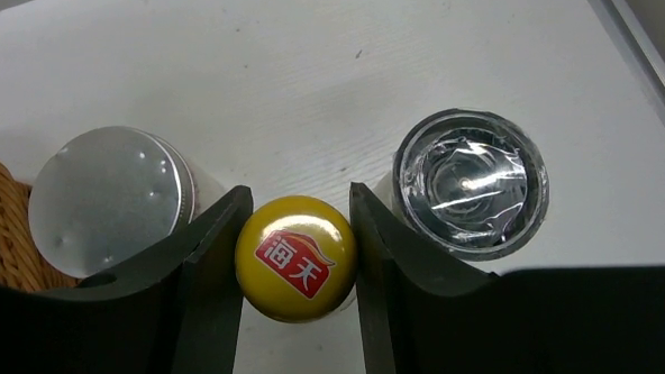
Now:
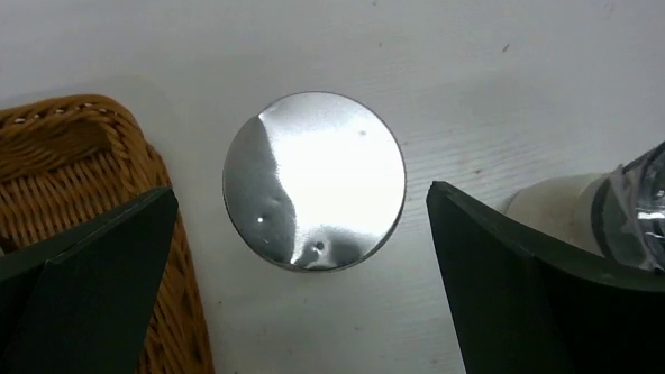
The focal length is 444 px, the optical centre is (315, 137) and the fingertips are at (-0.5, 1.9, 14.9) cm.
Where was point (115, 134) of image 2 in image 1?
out of view
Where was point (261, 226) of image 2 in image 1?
[58, 248]
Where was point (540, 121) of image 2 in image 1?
[395, 116]
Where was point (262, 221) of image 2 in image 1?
[59, 245]
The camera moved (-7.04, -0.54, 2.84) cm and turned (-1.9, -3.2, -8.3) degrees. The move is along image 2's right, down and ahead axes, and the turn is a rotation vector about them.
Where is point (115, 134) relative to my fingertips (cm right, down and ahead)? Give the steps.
In image 1: out of view, so can't triangulate
Depth ≈ 23.5 cm
Right of the camera = (x - centre x) * depth / focal length = (115 - 315) * 23.5 / 444 = -10.6 cm
Down from the camera = (y - centre y) * depth / focal length = (134 - 137) * 23.5 / 444 = -0.2 cm
Offset = (right, down, depth) - fingertips = (-10.6, -0.2, 23.5) - (-0.5, 1.9, 14.9) = (-10.1, -2.1, 8.6) cm
Would closing now pinch that exact spot? no
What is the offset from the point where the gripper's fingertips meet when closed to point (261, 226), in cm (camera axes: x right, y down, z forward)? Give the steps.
In image 1: (58, 248)
Lens distortion: small
Without the rotation = (58, 248) rotated by (1.9, 3.2, 8.3) degrees = (80, 194)
Shift in x = 80 - 261 = -181 px
Pixels from centre = 80 - 315 = -235 px
Depth = (focal length * move right - pixels from centre * move ahead) / shift = (444 * (-7.04) - (-235) * 2.84) / (-181) = (-3125.76 - (-667.4)) / (-181) = -2458.36 / (-181) = 13.6 cm
Right of the camera = (x - centre x) * depth / focal length = (261 - 315) * 13.6 / 444 = -1.7 cm
Down from the camera = (y - centre y) * depth / focal length = (226 - 137) * 13.6 / 444 = 2.7 cm
Offset = (right, down, depth) - fingertips = (-1.7, 2.7, 13.6) - (-0.5, 1.9, 14.9) = (-1.2, 0.8, -1.3) cm
Would closing now pinch that exact spot? yes
